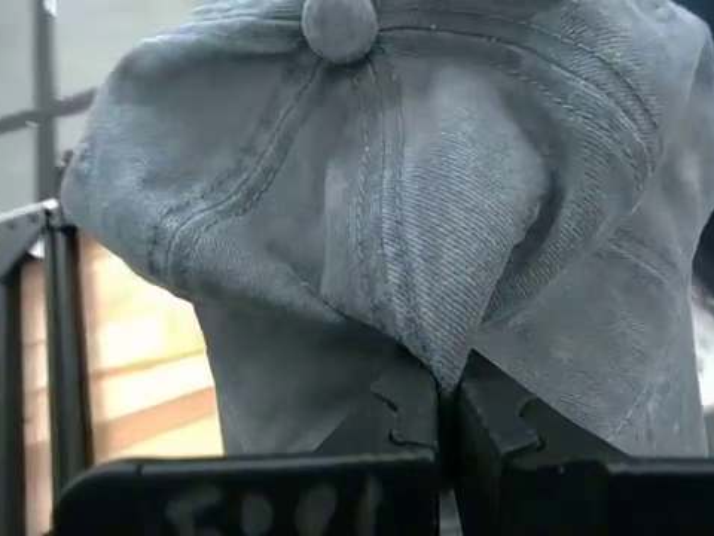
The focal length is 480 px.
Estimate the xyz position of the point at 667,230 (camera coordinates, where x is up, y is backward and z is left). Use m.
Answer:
(0.010, -0.121, -0.083)

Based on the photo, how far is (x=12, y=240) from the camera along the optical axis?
482 mm

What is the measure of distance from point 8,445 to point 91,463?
0.073 m

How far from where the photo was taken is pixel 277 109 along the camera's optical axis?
12.1cm

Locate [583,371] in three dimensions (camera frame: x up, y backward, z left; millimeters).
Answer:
(-26, -117, -57)

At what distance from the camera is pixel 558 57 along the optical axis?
101 mm

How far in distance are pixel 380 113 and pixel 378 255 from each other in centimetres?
3.6

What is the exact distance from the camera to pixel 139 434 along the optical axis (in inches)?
15.79

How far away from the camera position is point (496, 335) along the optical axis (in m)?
0.110

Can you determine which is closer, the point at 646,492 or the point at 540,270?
the point at 646,492

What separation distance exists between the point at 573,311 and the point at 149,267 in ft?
0.342

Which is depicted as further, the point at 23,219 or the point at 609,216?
the point at 23,219

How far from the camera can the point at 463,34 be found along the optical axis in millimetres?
109

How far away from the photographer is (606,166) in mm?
96

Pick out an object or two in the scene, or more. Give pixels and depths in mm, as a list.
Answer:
- top button [339, 23]: 108 mm

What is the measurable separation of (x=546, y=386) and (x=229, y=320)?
8.1 centimetres

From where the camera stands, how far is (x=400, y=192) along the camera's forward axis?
0.097m

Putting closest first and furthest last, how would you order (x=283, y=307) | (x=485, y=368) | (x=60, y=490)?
(x=485, y=368) → (x=283, y=307) → (x=60, y=490)
